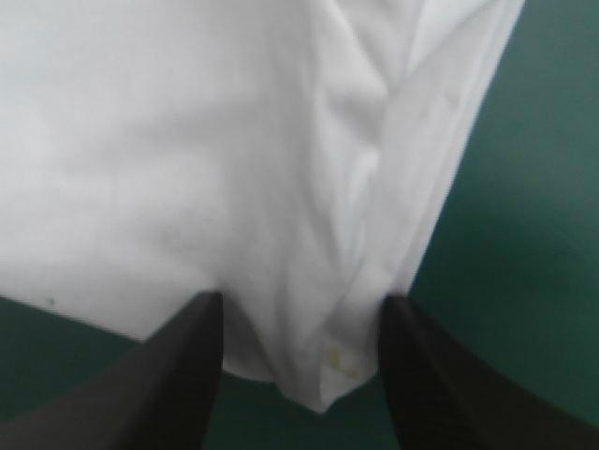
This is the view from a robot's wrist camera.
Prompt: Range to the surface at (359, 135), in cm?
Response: 10.7 cm

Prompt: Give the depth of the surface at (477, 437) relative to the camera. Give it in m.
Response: 0.063 m

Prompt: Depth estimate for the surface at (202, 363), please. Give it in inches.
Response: 3.9 in

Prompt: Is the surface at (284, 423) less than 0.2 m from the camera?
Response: Yes

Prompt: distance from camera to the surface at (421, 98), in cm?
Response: 10.4 cm

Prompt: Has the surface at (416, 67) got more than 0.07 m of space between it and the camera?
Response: Yes

